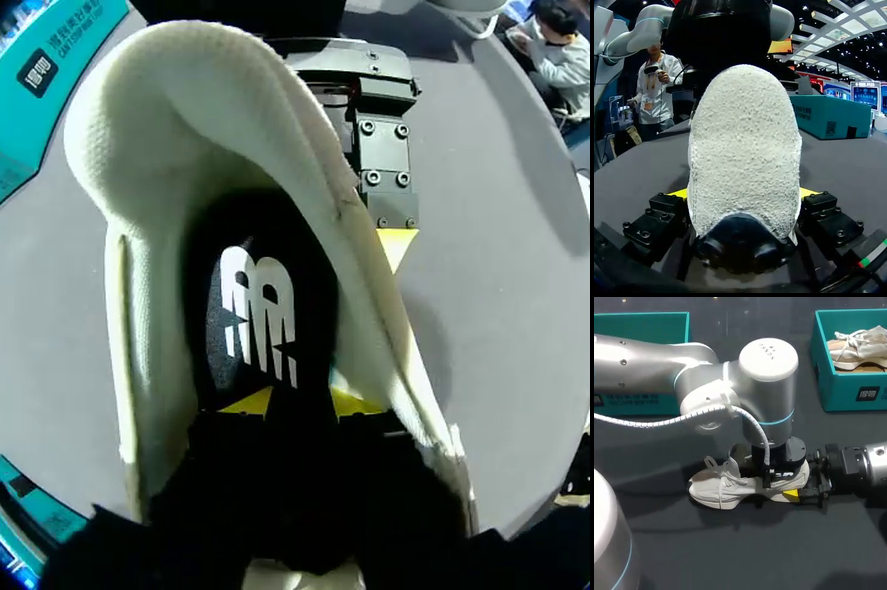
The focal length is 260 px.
Question: So how far away from us is the black insole at [257, 314] in this picture (millimetres)?
Answer: 100

Question: Next: depth of the spot at pixel [515, 327] minus depth of the spot at pixel [225, 342]. Use millimetres.
Answer: 36

Question: is the spot at pixel [495, 418] nearer to camera compared to the spot at pixel [364, 81]
True or false?
Answer: false

Question: Relative to the camera, is the spot at pixel [382, 115] nearer than the spot at pixel [92, 270]? True or false?
Answer: true

Question: From where this photo was taken, how far away is the spot at pixel [363, 93] (millimetres)?
Answer: 69

Question: Q: distance between the black insole at [257, 314] and the spot at pixel [363, 93] (millimetres)?
Answer: 92

